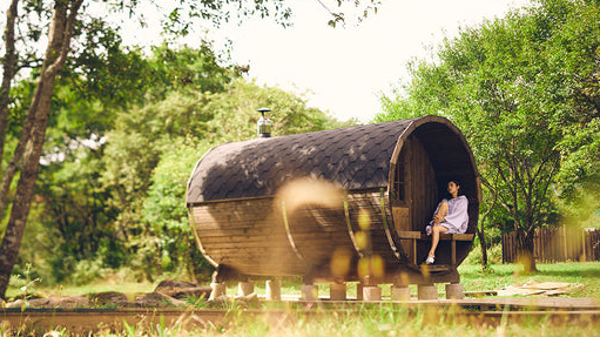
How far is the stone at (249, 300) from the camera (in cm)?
729.7
